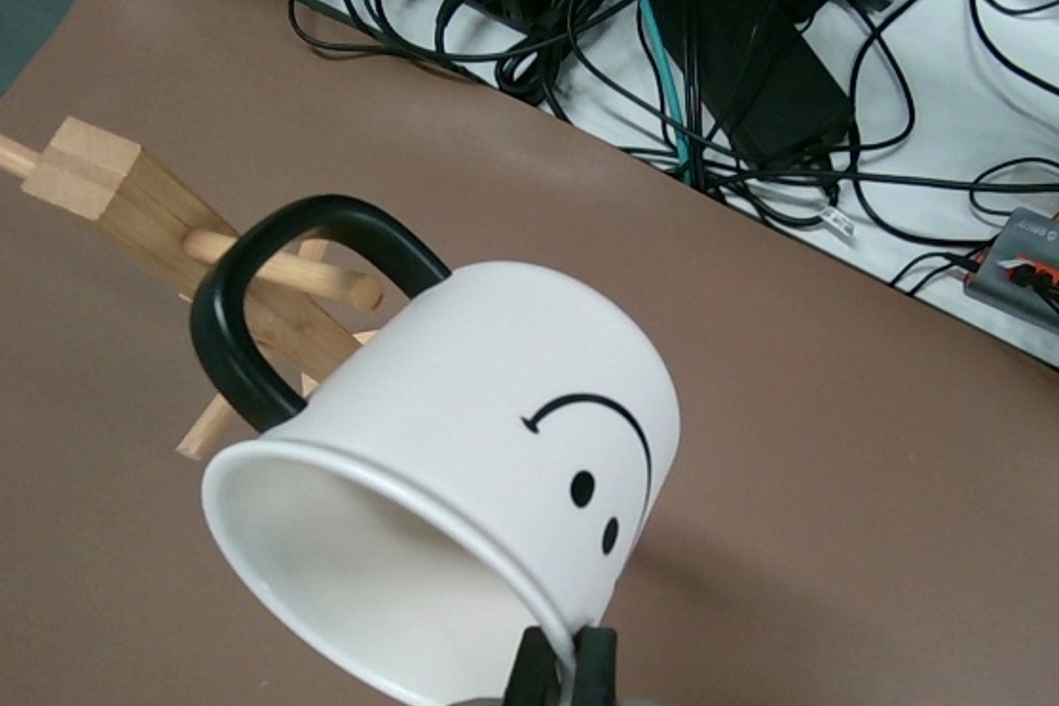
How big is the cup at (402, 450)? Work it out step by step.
True size ≈ 10.1 cm
Edges: (197, 354), (627, 555)
Apparent size = √((627 - 197)² + (555 - 354)²) = 475 px
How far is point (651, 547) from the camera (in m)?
0.508
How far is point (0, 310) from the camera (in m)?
0.560
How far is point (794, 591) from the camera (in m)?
0.499
